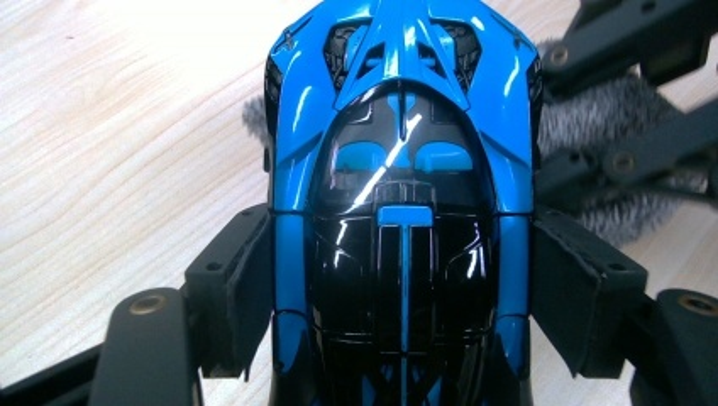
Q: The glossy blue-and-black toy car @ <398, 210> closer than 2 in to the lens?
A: nope
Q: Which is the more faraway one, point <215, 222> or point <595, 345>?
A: point <215, 222>
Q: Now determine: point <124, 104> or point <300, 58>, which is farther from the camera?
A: point <124, 104>
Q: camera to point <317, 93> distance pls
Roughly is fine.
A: 3 in
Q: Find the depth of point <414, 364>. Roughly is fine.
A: 3 in
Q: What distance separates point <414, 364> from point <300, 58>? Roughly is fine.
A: 3 in
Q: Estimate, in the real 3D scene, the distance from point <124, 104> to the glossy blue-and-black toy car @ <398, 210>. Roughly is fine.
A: 9 in
